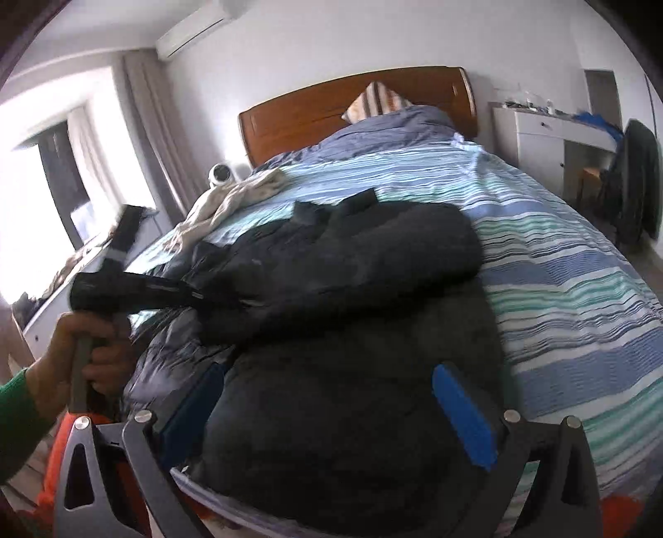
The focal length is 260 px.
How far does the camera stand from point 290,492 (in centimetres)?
12.9

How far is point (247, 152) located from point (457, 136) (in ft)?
5.320

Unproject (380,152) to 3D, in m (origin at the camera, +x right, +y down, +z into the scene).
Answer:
(0.291, -0.743, 1.247)

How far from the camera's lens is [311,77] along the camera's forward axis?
1473 millimetres

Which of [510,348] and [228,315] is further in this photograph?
[228,315]

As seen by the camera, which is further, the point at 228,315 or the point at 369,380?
the point at 228,315

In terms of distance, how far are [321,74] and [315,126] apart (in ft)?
1.531

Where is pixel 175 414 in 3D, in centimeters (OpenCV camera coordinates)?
(-5.2, 4.3, 6.9)

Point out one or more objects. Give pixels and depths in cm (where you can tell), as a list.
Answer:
- large black padded jacket (352, 290): 27.4 cm
- striped bed (580, 290)
- dark chair (637, 178)
- wooden headboard (315, 111): 156.5 cm
- blue duvet (385, 128): 131.7 cm
- striped pillow (374, 101): 135.9 cm

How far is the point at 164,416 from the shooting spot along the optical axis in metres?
0.066

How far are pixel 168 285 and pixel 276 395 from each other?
173 millimetres

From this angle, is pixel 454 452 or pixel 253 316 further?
pixel 253 316

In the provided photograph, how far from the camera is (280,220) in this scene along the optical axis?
631 millimetres

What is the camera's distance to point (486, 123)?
4.510 ft

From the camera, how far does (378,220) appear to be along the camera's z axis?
1.579 feet

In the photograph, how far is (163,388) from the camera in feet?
0.731

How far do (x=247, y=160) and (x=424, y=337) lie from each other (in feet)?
7.674

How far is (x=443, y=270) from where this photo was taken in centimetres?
26.4
